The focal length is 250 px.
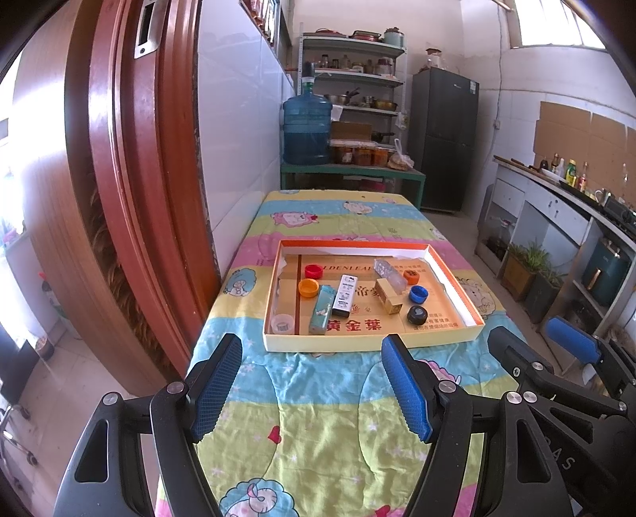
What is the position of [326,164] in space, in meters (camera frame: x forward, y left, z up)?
(1.248, -0.071, 0.585)

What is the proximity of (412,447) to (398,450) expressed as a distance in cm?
1.6

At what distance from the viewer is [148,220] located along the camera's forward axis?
26.9cm

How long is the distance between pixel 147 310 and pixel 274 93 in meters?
0.986

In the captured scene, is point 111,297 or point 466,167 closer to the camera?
point 111,297

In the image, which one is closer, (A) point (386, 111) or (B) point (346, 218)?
(B) point (346, 218)

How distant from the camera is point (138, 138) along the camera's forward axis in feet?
0.680

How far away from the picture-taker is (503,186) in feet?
3.855

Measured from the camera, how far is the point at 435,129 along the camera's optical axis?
5.816ft

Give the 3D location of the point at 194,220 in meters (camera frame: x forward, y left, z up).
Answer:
(0.322, 0.173, 0.076)

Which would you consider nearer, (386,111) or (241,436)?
(241,436)

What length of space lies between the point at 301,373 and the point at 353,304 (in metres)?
0.139

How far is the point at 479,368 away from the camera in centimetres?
25.5

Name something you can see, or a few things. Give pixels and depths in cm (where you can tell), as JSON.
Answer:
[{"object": "small orange cap", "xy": [412, 275], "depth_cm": 40.1}, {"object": "white lighter", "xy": [345, 294], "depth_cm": 35.5}, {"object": "clear cap", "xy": [281, 322]}, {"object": "small tan box", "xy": [388, 296], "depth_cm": 34.7}, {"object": "clear plastic case", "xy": [388, 273]}, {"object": "shallow cardboard tray", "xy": [366, 342], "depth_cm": 27.7}]

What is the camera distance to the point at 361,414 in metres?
0.221

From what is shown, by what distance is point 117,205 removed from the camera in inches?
9.72

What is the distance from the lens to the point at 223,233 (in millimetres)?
440

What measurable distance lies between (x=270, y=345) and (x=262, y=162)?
669 millimetres
